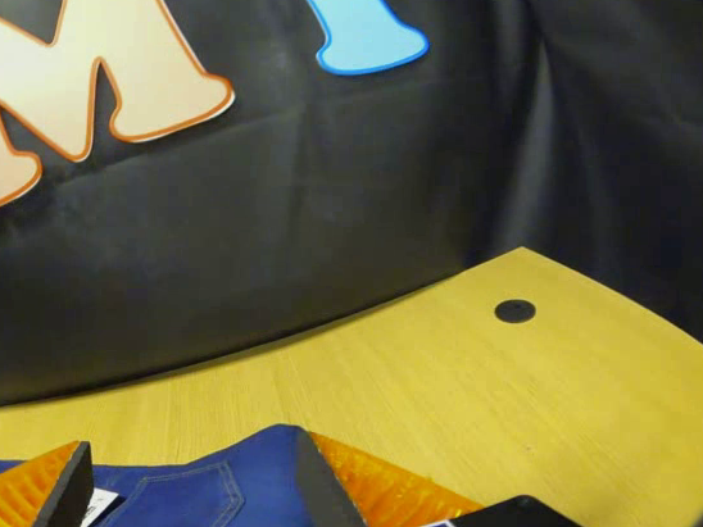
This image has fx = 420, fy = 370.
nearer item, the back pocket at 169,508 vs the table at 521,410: the back pocket
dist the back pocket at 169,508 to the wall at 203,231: 36.4 centimetres
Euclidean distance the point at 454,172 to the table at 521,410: 38.2 centimetres
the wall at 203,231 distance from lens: 48.8 centimetres
